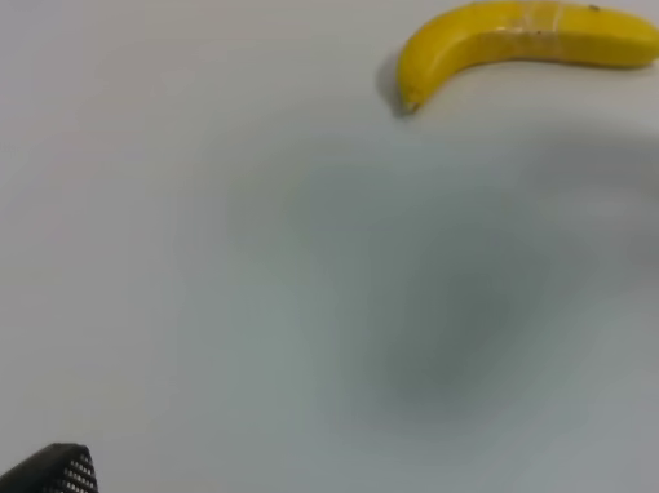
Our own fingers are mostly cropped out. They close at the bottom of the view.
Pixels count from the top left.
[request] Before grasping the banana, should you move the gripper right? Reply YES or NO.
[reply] YES
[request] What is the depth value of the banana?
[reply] ~0.48 metres
